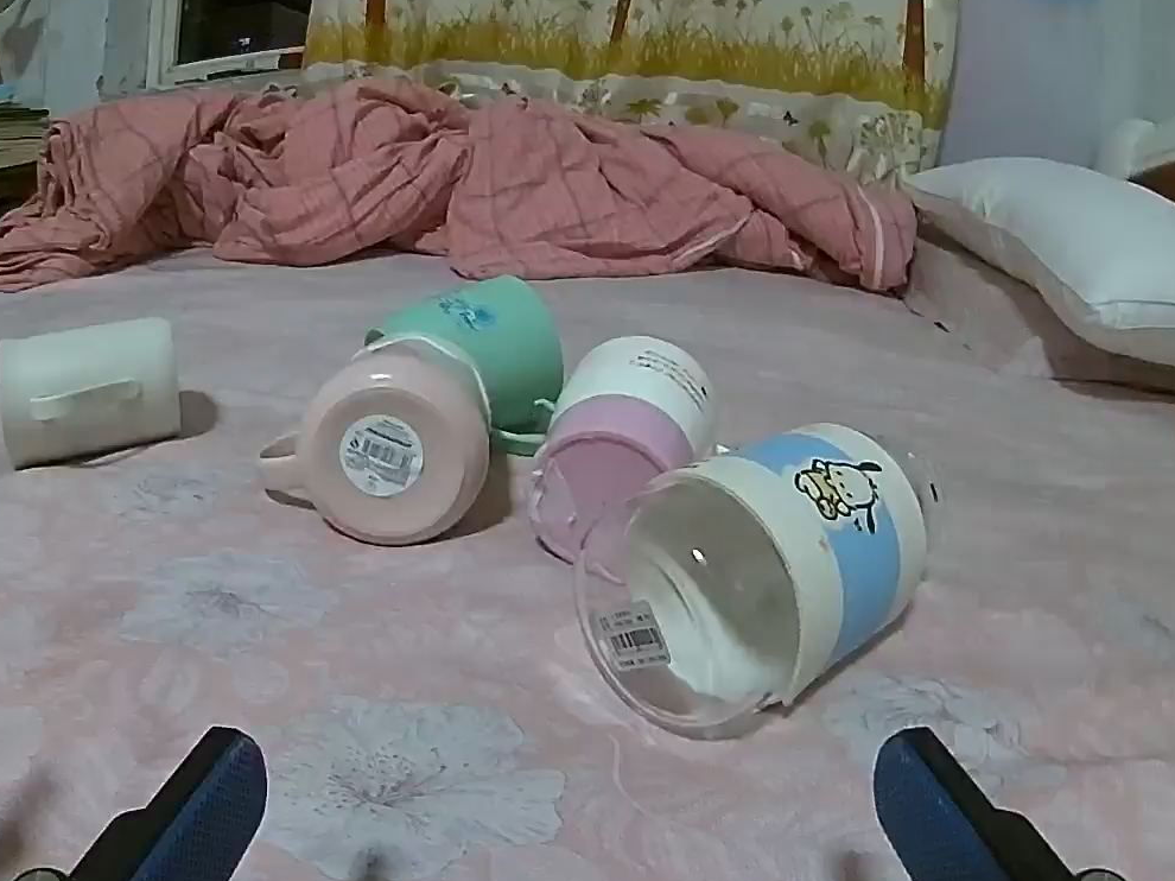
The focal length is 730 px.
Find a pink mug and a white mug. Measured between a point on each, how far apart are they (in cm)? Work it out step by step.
Pink mug: pixel (397, 456), depth: about 29.2 cm
White mug: pixel (88, 403), depth: about 32.7 cm
Offset across the image: about 19.3 cm
Depth offset = 32.7 - 29.2 = 3.5 cm
Total distance = sqrt(offset across the image^2 + depth offset^2) = sqrt(19.3^2 + 3.5^2) = 19.6 cm
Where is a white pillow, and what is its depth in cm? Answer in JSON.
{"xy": [1120, 272], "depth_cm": 56.4}
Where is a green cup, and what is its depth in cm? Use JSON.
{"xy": [474, 331], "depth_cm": 37.9}
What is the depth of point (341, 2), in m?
1.06
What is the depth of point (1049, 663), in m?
0.24
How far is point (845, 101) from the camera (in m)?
1.04
